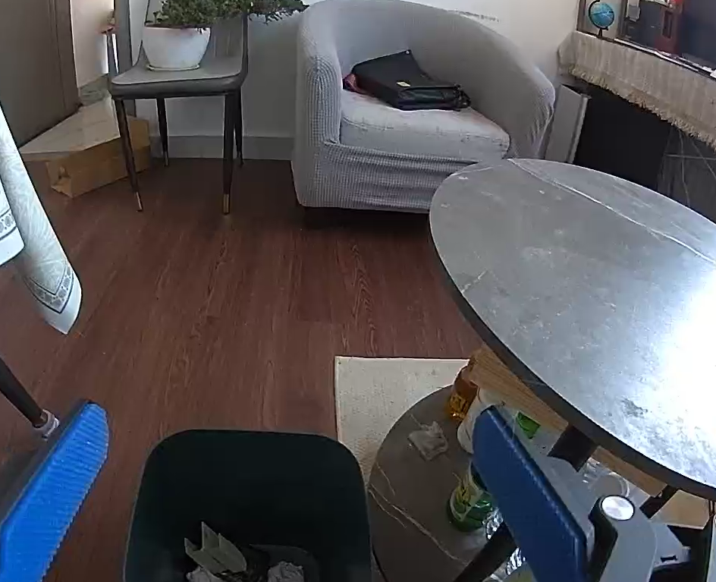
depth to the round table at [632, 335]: 0.285m
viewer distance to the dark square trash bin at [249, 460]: 0.491m
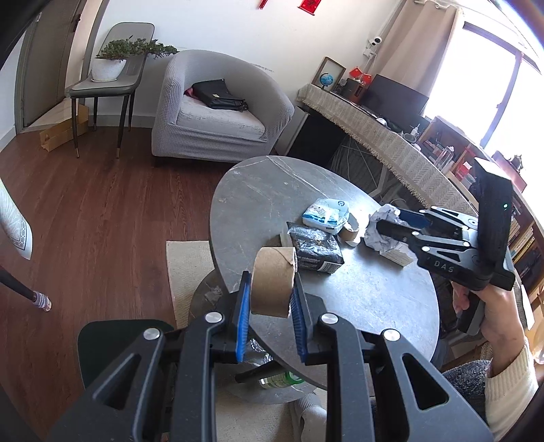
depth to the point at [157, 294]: 0.606m
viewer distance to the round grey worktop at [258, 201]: 0.295m
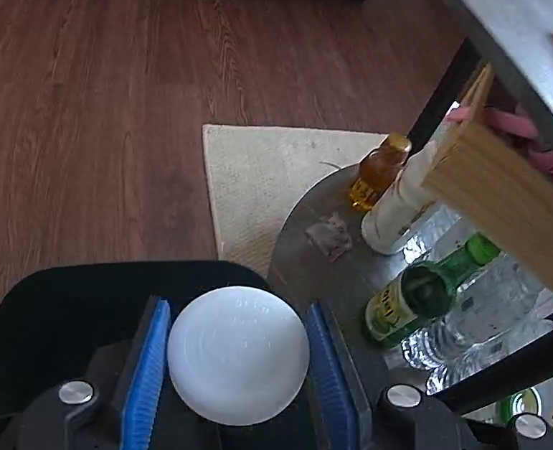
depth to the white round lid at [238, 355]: 0.109m
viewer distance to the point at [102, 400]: 0.074m
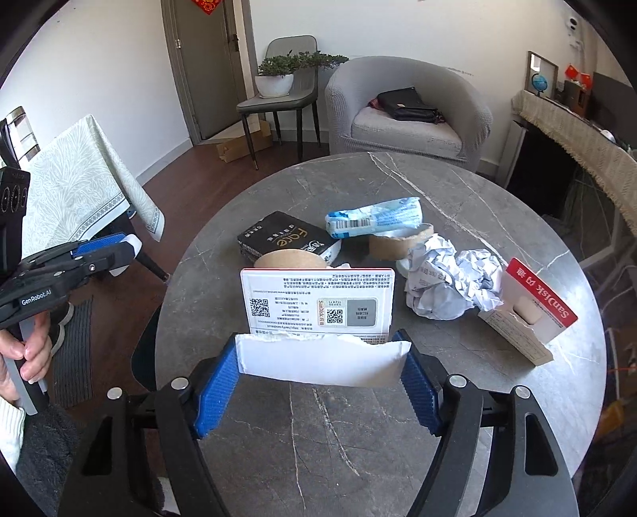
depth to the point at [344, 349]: 0.094m
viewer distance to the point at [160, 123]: 1.491m
